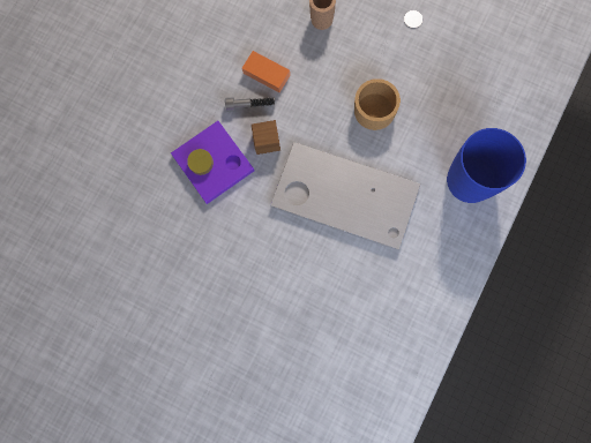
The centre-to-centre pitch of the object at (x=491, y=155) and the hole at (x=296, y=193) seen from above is 228 mm.
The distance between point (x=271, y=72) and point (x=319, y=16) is 96 mm.
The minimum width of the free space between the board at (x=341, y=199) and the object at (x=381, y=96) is 52 mm.
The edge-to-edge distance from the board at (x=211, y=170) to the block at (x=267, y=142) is 15 mm.
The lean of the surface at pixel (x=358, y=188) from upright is 90 deg.
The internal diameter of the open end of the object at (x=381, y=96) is 49 mm.
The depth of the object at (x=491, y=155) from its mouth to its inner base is 93 mm.
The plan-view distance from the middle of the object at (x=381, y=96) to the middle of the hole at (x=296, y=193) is 157 mm.
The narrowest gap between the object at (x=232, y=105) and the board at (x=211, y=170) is 17 mm.
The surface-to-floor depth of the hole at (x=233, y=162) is 7 mm.
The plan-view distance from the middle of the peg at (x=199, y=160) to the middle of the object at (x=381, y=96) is 242 mm.
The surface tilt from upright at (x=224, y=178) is 89 deg.
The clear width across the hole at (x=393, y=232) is 14 mm.
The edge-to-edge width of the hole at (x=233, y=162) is 20 mm.
